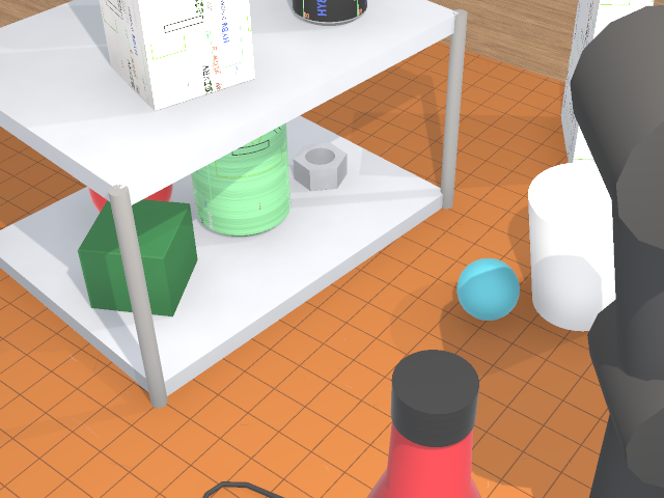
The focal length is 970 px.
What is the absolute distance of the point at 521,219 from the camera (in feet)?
2.550

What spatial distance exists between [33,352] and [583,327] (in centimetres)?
38.2

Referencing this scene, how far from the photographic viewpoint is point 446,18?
680 millimetres

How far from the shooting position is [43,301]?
70.7 centimetres

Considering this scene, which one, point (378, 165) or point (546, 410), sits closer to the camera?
point (546, 410)

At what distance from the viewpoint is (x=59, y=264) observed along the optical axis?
0.723 meters

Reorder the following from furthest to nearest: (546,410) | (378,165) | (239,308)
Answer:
(378,165)
(239,308)
(546,410)

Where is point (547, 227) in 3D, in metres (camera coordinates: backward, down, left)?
(-0.626, -0.014, -0.140)

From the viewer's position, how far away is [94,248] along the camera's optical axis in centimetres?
65.0

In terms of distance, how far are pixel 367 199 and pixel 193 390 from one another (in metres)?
0.227

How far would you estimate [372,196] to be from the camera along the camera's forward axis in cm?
78.2

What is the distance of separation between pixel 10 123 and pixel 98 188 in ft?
0.295

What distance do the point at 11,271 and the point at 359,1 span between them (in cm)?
32.5

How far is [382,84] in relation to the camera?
0.949 meters

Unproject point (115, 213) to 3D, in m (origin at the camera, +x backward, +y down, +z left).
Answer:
(-0.530, -0.020, 0.118)

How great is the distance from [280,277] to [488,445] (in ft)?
0.654

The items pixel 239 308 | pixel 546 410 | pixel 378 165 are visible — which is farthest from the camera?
pixel 378 165

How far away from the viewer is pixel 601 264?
62.4 centimetres

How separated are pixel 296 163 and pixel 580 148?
0.237m

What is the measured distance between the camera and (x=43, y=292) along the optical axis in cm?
69.9

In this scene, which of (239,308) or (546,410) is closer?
(546,410)

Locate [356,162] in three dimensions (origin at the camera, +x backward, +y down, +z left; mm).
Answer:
(-820, -74, -21)
